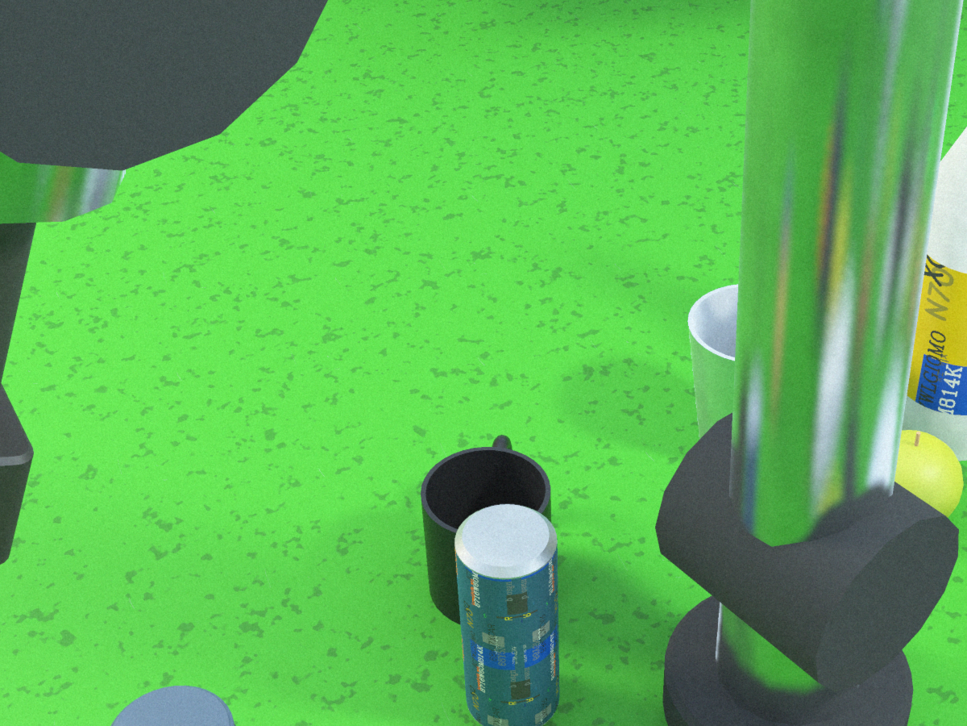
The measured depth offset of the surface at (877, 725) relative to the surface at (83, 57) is 50.0 cm.
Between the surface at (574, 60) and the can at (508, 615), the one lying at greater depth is the surface at (574, 60).
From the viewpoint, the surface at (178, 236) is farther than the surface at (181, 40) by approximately 94.3 cm.
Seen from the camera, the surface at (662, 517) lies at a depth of 76.9 cm.
